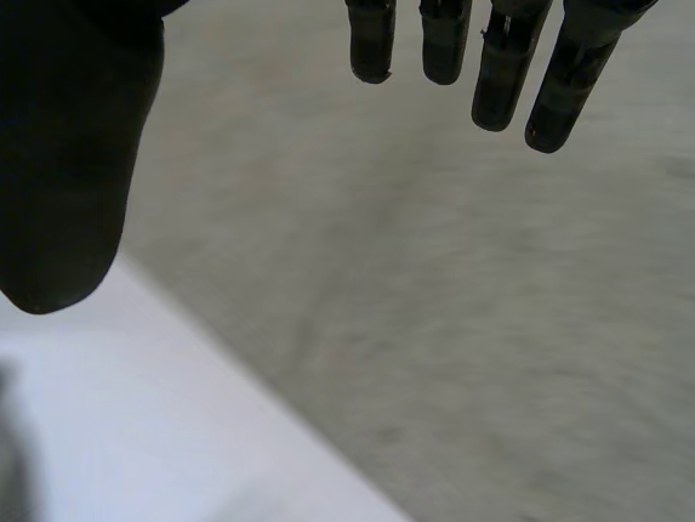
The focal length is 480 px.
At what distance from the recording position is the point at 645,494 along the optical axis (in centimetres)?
56.7

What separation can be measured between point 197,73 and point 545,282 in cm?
64.0

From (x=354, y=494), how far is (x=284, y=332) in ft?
0.80

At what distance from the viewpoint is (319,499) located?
571 millimetres

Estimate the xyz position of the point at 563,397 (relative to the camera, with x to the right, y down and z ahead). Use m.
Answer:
(0.271, 0.171, 0.599)

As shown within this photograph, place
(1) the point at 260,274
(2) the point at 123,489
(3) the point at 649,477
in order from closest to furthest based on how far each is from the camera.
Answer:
(2) the point at 123,489
(3) the point at 649,477
(1) the point at 260,274

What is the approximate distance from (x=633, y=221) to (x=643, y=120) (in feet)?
0.41

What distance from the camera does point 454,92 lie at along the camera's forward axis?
0.66m

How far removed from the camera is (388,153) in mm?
684

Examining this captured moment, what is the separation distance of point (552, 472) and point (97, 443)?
522mm

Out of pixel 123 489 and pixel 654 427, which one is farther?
pixel 654 427

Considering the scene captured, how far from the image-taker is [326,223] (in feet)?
2.33

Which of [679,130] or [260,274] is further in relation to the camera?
[260,274]

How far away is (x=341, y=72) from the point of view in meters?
0.71

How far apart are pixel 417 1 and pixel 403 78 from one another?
114 mm

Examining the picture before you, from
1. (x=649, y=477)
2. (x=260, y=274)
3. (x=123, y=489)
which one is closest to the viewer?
(x=123, y=489)

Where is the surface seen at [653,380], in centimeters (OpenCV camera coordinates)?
(36.6, 14.3, 56.8)

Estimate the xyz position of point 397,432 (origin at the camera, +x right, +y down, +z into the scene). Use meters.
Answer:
(0.069, 0.237, 0.665)

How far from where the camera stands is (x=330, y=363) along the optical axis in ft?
2.30

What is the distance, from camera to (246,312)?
2.451 feet

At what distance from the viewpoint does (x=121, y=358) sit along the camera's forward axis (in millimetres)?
581

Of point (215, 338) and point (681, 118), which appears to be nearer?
point (681, 118)

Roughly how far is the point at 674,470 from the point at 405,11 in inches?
27.17
